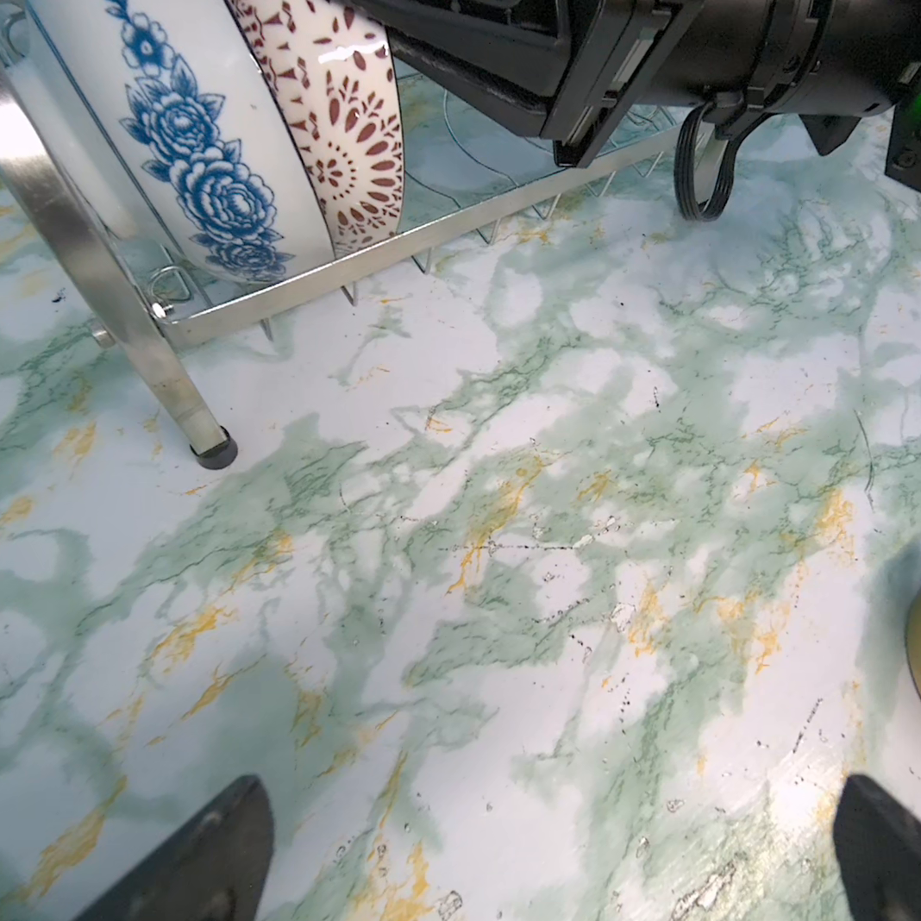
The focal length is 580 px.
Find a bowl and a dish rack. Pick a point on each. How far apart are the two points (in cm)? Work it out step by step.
Bowl: pixel (178, 97), depth ≈ 15.3 cm
Dish rack: pixel (138, 312), depth ≈ 17.3 cm
Gap across the image ≈ 5.4 cm
Depth gap = 17.3 - 15.3 = 2.0 cm
Total distance = √(gap across the image² + depth gap²) = √(5.4² + 2.0²) = 5.8 cm
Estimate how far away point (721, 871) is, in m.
0.231
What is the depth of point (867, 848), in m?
0.086
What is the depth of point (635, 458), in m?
0.299
